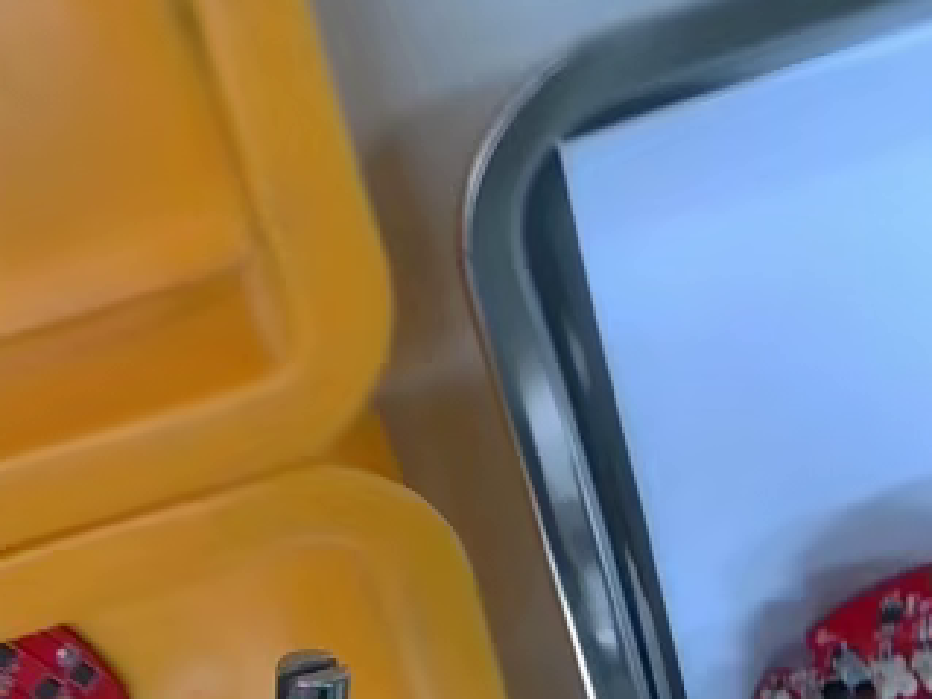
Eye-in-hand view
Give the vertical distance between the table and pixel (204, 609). about 0mm
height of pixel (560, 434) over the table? about 27mm
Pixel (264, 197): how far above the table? about 67mm
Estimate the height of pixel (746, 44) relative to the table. about 29mm
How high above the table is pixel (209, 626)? about 0mm
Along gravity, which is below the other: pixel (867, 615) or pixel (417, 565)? pixel (867, 615)
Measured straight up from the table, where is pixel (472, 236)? about 29mm
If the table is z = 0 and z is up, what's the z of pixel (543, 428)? about 27mm
